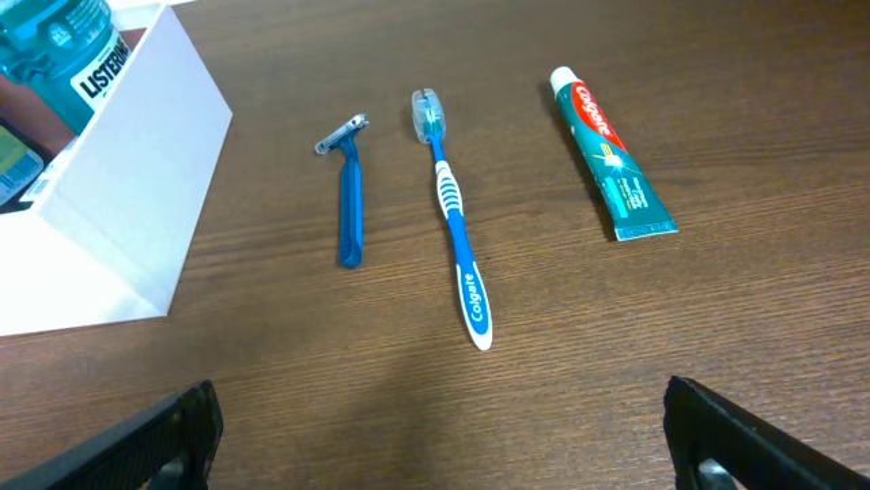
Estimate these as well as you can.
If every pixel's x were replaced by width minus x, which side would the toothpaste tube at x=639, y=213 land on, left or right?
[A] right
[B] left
B
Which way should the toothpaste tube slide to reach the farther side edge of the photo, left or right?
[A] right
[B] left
B
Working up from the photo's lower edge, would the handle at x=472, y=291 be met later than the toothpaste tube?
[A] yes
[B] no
B
